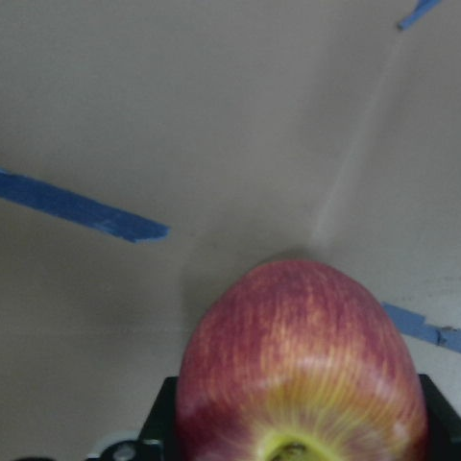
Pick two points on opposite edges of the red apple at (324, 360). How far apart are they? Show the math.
Real size ≈ 6.4 cm
Endpoints: (182, 360), (411, 360)
Size in the image = 411 - 182 = 229 px
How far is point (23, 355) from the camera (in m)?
0.163
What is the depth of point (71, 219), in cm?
15.5
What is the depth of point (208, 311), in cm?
13.8
